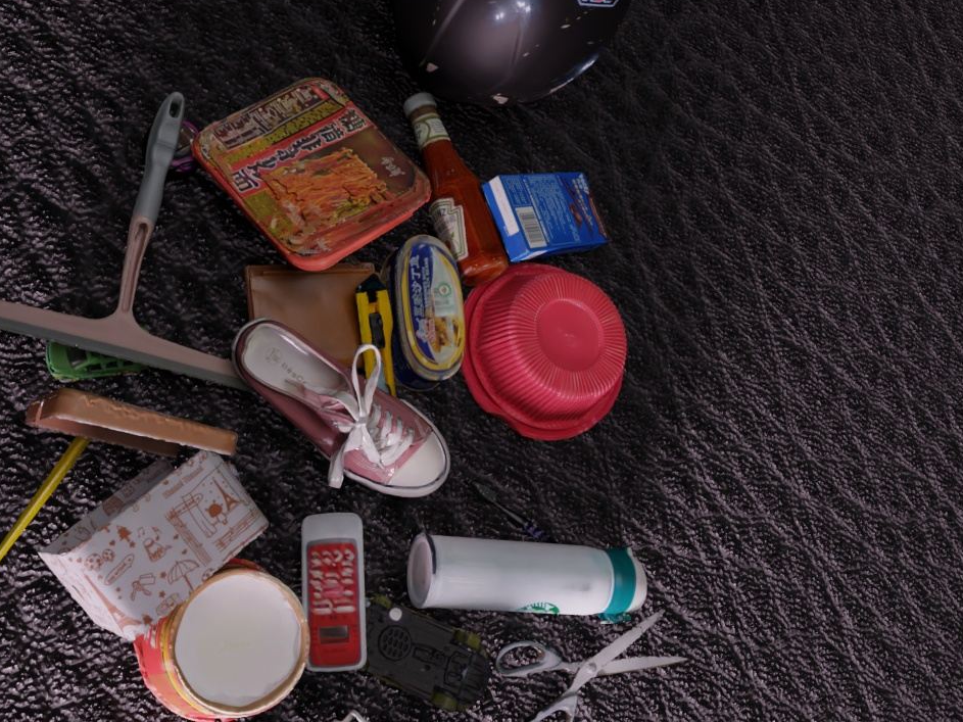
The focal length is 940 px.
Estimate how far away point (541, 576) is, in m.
0.838
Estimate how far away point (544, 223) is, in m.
0.964
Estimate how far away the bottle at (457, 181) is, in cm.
95.9
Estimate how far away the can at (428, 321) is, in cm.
91.7
